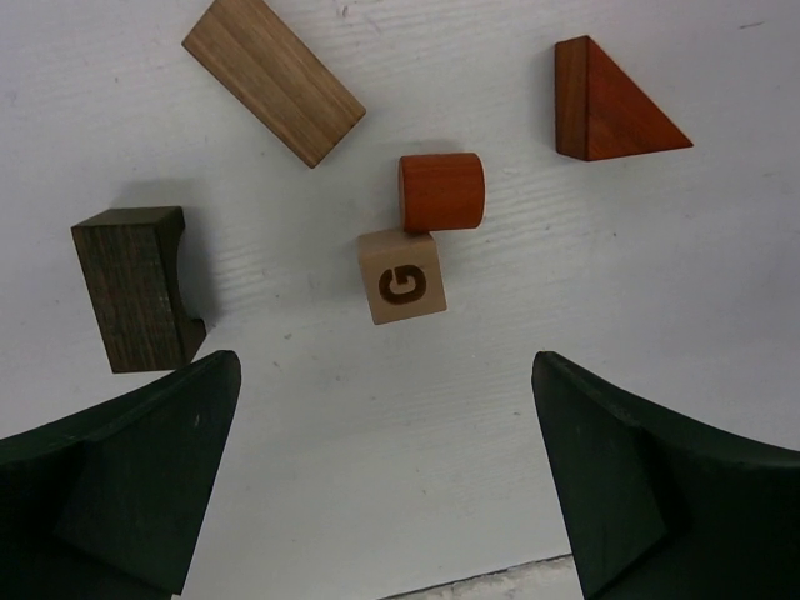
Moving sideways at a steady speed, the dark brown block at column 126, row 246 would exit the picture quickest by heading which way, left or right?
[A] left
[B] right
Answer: A
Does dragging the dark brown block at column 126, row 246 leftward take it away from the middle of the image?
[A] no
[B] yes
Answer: B
